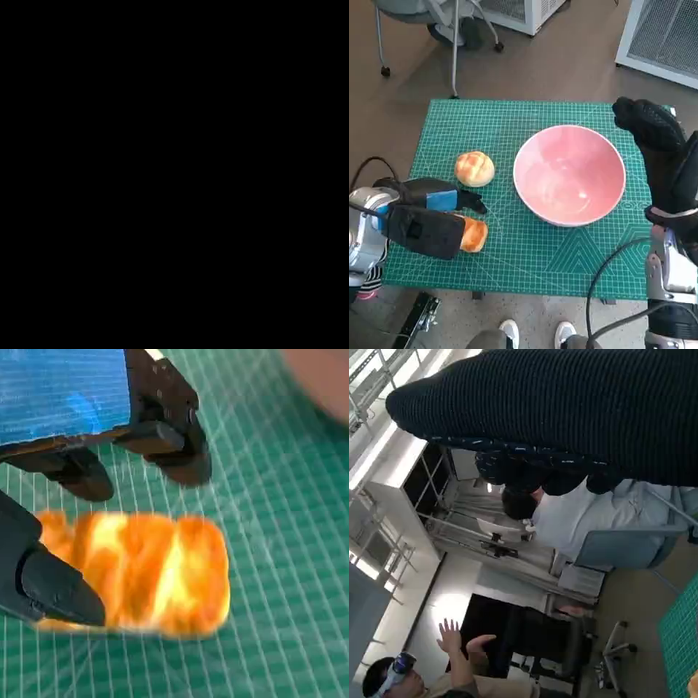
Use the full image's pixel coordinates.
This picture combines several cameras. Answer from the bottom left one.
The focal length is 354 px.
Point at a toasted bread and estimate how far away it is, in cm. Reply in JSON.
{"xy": [145, 576], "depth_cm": 15.6}
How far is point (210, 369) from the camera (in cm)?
26.4
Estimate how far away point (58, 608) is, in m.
0.096
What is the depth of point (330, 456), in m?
0.214
